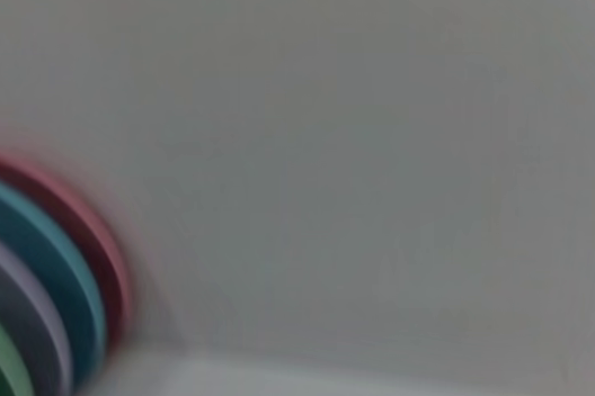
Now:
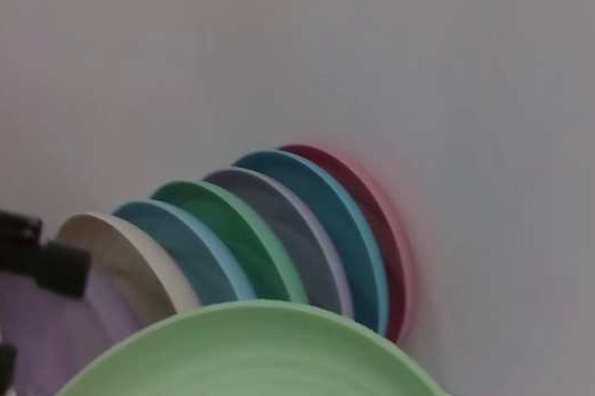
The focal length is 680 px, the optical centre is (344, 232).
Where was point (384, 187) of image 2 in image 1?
[75, 192]
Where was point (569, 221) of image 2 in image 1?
[265, 194]
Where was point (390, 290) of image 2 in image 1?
[111, 298]
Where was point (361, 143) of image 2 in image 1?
[34, 150]
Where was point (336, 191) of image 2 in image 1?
[17, 212]
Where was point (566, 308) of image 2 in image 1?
[284, 274]
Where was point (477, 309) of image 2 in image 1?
[205, 293]
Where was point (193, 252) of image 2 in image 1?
out of view
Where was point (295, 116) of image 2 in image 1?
out of view
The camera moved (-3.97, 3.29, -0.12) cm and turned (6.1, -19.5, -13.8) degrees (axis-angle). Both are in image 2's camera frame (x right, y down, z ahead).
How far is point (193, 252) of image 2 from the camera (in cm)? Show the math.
Same point in image 1: out of view, so can't triangulate
Estimated depth ~ 40.2 cm
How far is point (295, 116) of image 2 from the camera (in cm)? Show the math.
Same point in image 1: out of view, so can't triangulate
Estimated depth ~ 51.4 cm
